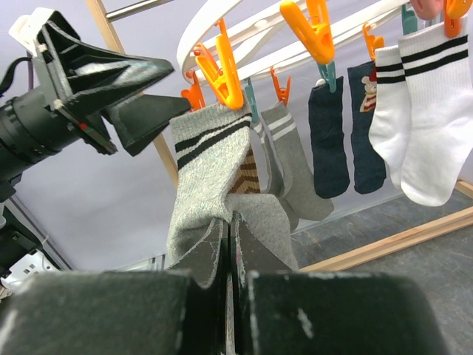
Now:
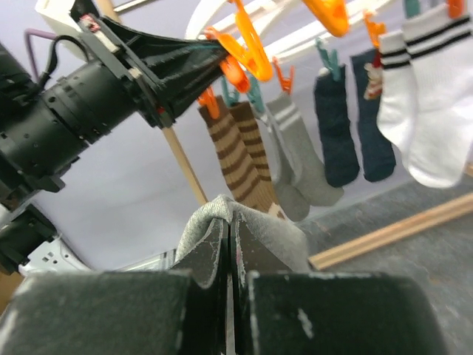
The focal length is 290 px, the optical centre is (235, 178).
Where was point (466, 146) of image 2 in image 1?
[458, 167]
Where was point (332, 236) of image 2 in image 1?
[322, 247]
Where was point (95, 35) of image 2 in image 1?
moved
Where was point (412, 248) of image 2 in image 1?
[402, 263]
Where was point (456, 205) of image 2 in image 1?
[446, 222]
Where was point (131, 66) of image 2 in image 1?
moved
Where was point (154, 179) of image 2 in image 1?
[143, 183]
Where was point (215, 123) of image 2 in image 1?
moved
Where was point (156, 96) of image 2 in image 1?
moved
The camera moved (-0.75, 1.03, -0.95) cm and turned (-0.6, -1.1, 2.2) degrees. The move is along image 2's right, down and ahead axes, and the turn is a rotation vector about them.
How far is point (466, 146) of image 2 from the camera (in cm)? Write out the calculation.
Match in image 1: (458, 167)
Lens distortion: small
Corrected for the turn = (458, 167) rotated by (0.6, 1.1, -2.2) degrees = (466, 155)
Parallax in y = 155 − 146 = 9 px, too small to triangulate
Depth by eye ≈ 37.0 cm
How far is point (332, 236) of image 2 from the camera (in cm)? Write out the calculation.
Match in image 1: (322, 247)
Lens distortion: small
Corrected for the turn = (322, 247) rotated by (0.6, 1.1, -2.2) degrees = (330, 241)
Parallax in y = 241 − 236 = 5 px, too small to triangulate
Depth by eye ≈ 67.8 cm
